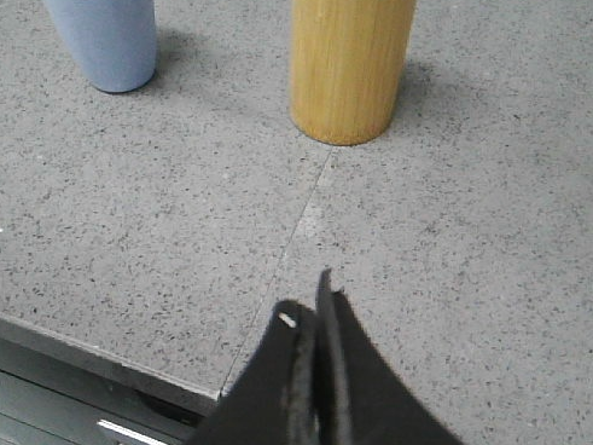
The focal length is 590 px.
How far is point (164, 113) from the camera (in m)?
0.457
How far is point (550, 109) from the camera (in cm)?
46.9
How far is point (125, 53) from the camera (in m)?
0.437
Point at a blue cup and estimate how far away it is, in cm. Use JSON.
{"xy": [103, 18], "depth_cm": 40.5}
